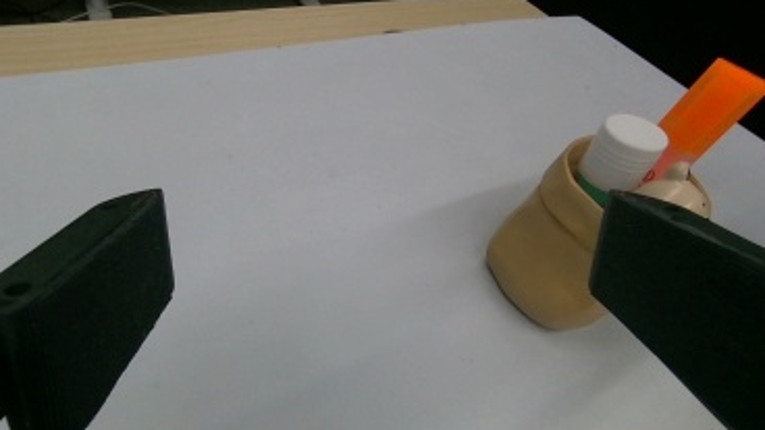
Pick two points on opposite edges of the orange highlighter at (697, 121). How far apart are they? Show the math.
Real size ≈ 2.4 cm
Edges: (678, 102), (716, 140)
Size in pixels = √((716 − 678)² + (140 − 102)²) = 54 px
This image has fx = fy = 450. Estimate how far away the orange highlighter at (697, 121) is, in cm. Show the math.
Depth = focal length × real size / size in pixels = 450 × 2.4 / 54 = 20.0 cm
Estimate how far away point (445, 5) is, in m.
0.53
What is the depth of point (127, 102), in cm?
28.8
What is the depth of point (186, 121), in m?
0.29
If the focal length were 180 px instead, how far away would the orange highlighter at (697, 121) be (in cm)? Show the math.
Depth = focal length × real size / size in pixels = 180 × 2.4 / 54 = 8.0 cm
